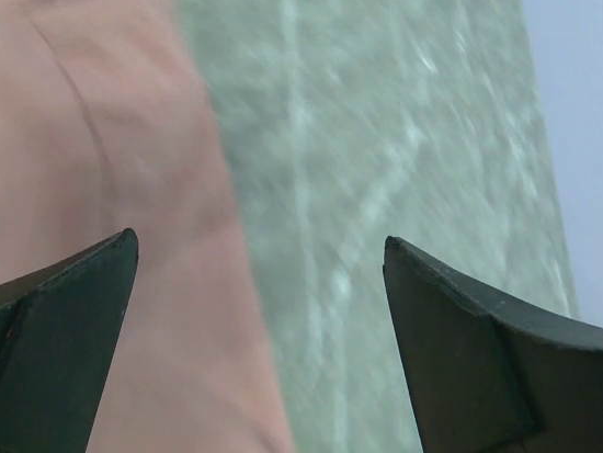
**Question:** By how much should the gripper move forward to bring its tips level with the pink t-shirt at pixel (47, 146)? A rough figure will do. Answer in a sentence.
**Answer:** Looking down the gripper's axis, the fingertips are behind the pink t-shirt at pixel (47, 146) by 6 centimetres.

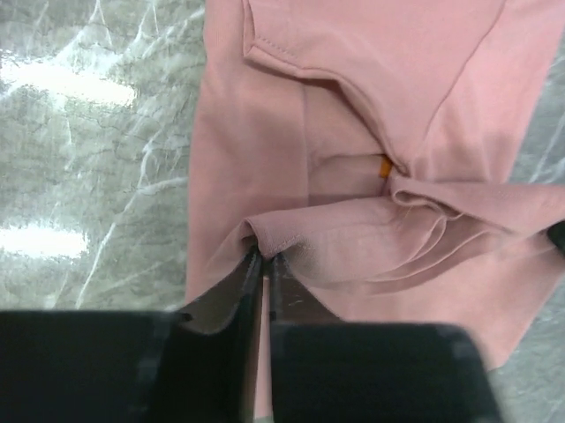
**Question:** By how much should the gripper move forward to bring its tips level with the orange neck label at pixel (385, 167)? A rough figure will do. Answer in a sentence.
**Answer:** Looking down the gripper's axis, the fingertips are behind the orange neck label at pixel (385, 167) by 9 centimetres.

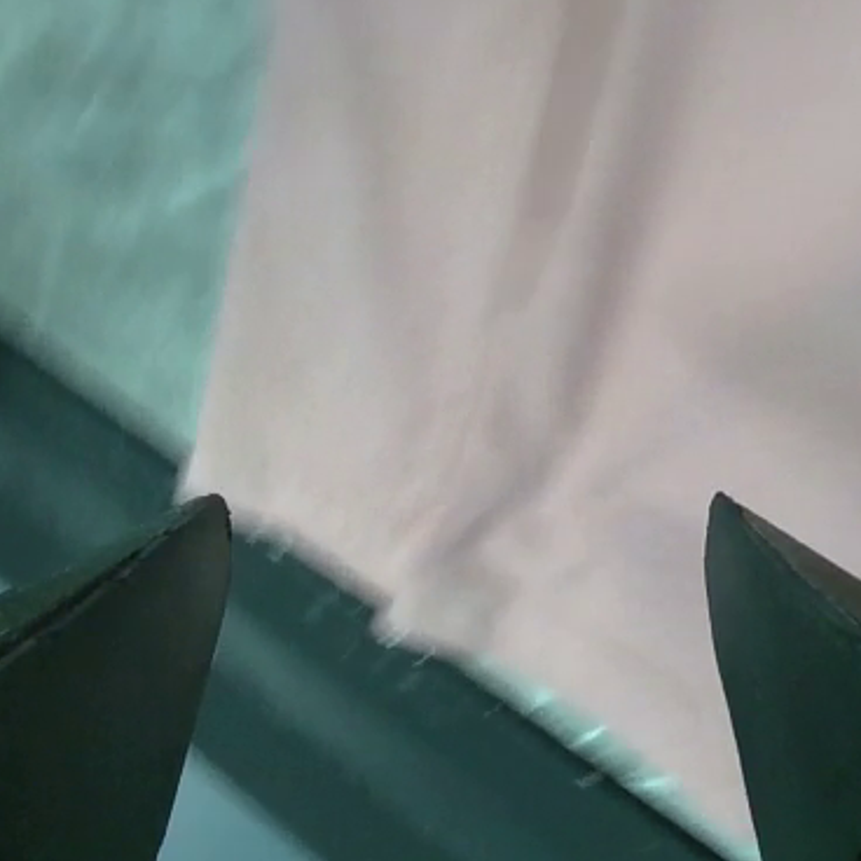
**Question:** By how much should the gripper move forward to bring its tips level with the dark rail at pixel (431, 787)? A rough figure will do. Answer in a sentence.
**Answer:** Looking down the gripper's axis, the fingertips are behind the dark rail at pixel (431, 787) by 2 centimetres.

